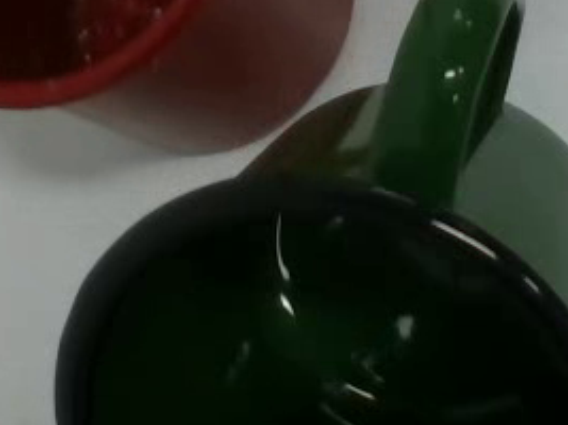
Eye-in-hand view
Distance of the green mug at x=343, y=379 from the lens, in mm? 232 millimeters from the camera.
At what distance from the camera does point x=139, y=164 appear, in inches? Close to 14.8 inches.
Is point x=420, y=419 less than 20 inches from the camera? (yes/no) Yes
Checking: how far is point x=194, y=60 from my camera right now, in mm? About 288 millimeters from the camera.
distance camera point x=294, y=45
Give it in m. I'd estimate 0.328 meters.
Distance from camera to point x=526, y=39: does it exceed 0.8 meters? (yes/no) No
